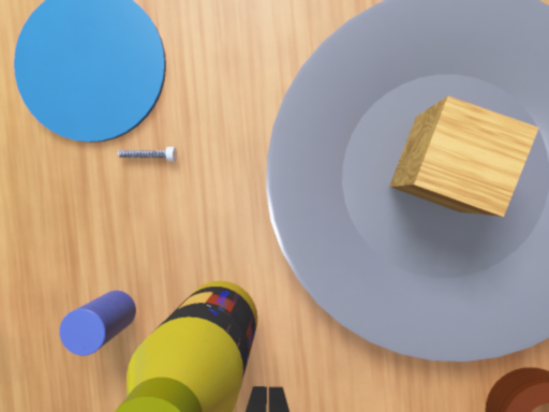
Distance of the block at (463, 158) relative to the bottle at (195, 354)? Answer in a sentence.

The bottle at (195, 354) and the block at (463, 158) are 16 centimeters apart.

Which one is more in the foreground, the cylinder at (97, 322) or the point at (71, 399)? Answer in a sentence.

The cylinder at (97, 322) and the point at (71, 399) differ in depth, and the closer of them is the cylinder at (97, 322).

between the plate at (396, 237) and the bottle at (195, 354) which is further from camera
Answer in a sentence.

Between the plate at (396, 237) and the bottle at (195, 354), the one lying at greater depth is the plate.

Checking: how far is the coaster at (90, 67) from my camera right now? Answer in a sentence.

The distance between the camera and the coaster at (90, 67) comes out to 24 centimeters.

